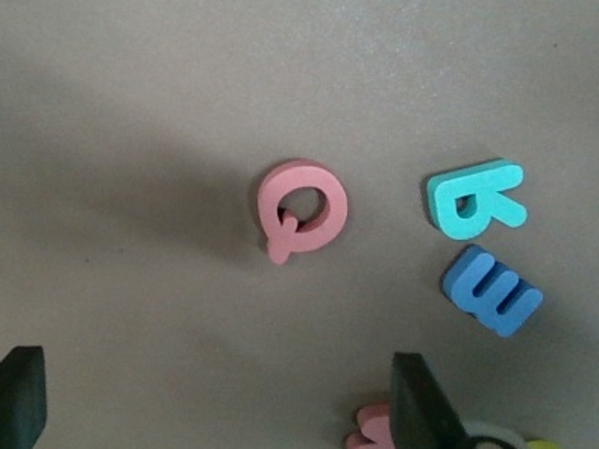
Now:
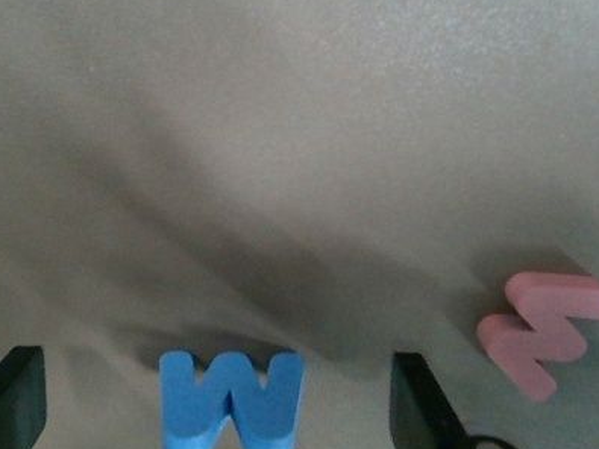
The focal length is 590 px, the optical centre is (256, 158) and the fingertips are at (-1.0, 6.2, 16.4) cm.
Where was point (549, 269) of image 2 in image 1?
[382, 402]
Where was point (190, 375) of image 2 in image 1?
out of view
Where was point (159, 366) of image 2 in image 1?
out of view
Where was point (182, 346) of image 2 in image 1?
out of view
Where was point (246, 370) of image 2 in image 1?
out of view
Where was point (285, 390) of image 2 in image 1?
out of view
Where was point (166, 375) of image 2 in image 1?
out of view
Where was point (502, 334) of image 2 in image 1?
[360, 445]
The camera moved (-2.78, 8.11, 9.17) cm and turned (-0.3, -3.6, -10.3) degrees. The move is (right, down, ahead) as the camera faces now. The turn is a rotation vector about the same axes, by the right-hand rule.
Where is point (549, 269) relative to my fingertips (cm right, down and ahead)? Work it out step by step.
Match in image 1: (382, 402)
Lens distortion: small
Corrected for the turn = (382, 402) rotated by (0.3, 3.6, 10.3) degrees = (375, 424)
Disparity in x = 375 − 549 = -174 px
Pixels from centre = 375 − 256 = 119 px
Depth = (focal length × move right − pixels from centre × move ahead) ÷ disparity = (590 × (-2.78) − 119 × 9.17) ÷ (-174) = (-1640.2 − 1091.23) ÷ (-174) = -2731.43 ÷ (-174) = 15.7 cm
Right of the camera = (x − centre x) × depth ÷ focal length = (549 − 256) × 15.7 ÷ 590 = 7.8 cm
Down from the camera = (y − centre y) × depth ÷ focal length = (269 − 158) × 15.7 ÷ 590 = 3.0 cm
From the fingertips = (right, down, depth) − fingertips = (7.8, 3.0, 15.7) − (-1.0, 6.2, 16.4) = (8.8, -3.2, -0.7) cm
Between the fingers? no
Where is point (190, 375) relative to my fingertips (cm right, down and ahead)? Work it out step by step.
Match in image 1: out of view, so can't triangulate
Depth by eye ≈ 15.0 cm
Right of the camera = (x − centre x) × depth ÷ focal length = (190 − 256) × 15.0 ÷ 590 = -1.7 cm
Down from the camera = (y − centre y) × depth ÷ focal length = (375 − 158) × 15.0 ÷ 590 = 5.5 cm
From the fingertips = (right, down, depth) − fingertips = (-1.7, 5.5, 15.0) − (-1.0, 6.2, 16.4) = (-0.7, -0.7, -1.4) cm
Between the fingers? yes
